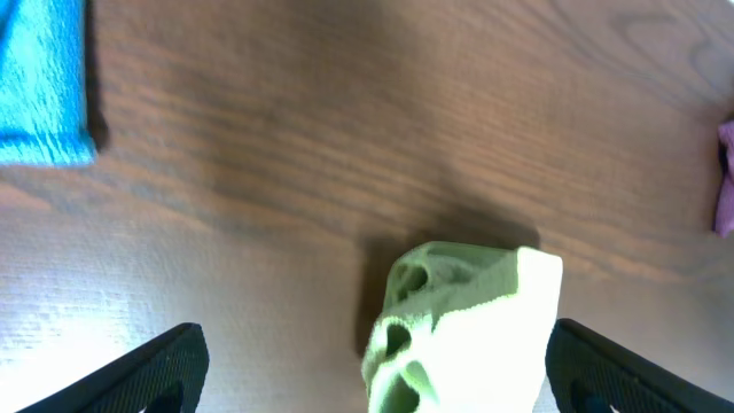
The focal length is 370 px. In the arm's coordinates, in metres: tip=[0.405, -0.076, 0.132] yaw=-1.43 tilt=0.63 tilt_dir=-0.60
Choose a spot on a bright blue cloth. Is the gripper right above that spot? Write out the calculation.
Bright blue cloth: pixel (44, 137)
Spot straight below the gripper: (262, 261)
Error right in the image ≈ -0.098 m
Error up in the image ≈ 0.062 m
Image right, in the arm's axes = (cos(yaw), sin(yaw)) = (cos(-1.43), sin(-1.43)) = (0.140, -0.990)
Image up, in the arm's axes = (-sin(yaw), cos(yaw)) = (0.990, 0.140)
Move = error right × image right + error up × image up = -0.098 × (0.140, -0.990) + 0.062 × (0.990, 0.140) = (0.048, 0.106) m
New position = tip + move = (0.405, -0.076) + (0.048, 0.106) = (0.453, 0.030) m
Distance to move = √(0.048² + 0.106²) = 0.116 m
Lined up (within 0.02 m)? 0.116 ≥ 0.02, so no
